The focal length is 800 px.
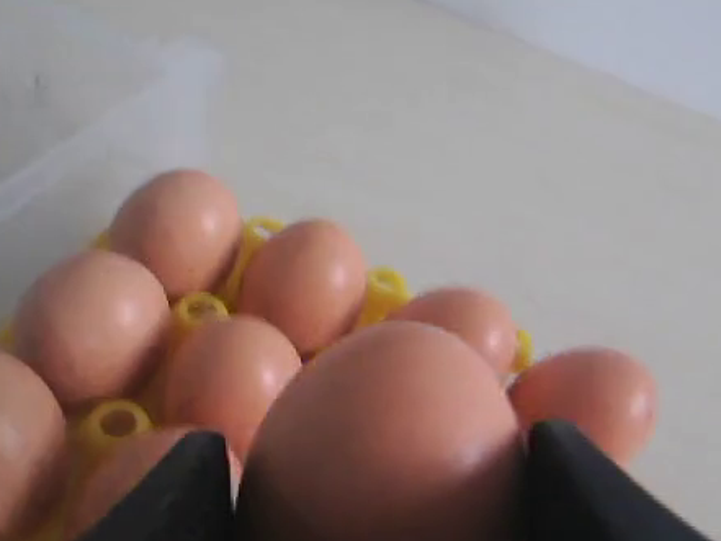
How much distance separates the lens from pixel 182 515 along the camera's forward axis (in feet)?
0.307

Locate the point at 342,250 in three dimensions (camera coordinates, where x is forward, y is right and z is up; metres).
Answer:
(0.258, -0.006, 0.006)

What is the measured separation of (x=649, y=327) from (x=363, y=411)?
0.299 m

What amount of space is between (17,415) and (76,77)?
7.45 inches

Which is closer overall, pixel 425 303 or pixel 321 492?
pixel 321 492

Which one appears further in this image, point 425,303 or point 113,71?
point 113,71

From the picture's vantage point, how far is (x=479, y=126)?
1.471ft

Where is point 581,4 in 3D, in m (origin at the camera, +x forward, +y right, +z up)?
(0.492, 0.135, 0.163)

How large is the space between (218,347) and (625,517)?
0.488 feet

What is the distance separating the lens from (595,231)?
0.412m

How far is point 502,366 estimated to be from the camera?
9.95 inches

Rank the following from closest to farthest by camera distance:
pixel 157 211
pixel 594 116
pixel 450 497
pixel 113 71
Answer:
1. pixel 450 497
2. pixel 157 211
3. pixel 113 71
4. pixel 594 116

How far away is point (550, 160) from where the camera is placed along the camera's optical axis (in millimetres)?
443

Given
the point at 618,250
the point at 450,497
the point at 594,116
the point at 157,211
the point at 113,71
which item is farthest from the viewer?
the point at 594,116

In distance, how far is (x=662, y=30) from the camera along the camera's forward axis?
487mm

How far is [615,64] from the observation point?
0.512m

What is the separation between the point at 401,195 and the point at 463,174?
0.043m

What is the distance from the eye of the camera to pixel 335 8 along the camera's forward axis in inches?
19.43

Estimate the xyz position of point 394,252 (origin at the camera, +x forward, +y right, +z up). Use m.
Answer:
(0.364, 0.016, 0.008)

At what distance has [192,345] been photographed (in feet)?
0.735

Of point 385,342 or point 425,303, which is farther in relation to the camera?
point 425,303

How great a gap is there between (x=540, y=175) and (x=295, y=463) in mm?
349

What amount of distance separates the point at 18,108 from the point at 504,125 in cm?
25.1
